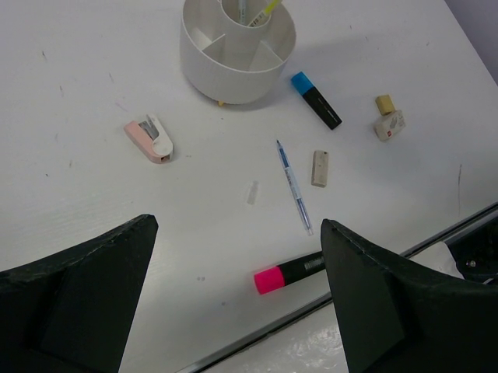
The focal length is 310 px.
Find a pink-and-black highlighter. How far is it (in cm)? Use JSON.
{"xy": [299, 270], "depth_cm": 39.1}
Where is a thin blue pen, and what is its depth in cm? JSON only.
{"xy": [293, 187], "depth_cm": 43.7}
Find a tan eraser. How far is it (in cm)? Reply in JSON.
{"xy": [319, 168], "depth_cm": 44.8}
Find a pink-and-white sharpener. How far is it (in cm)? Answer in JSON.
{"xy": [149, 139], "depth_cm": 37.9}
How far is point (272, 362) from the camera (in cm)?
36.0
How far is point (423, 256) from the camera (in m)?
0.46
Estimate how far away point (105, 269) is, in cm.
10.0
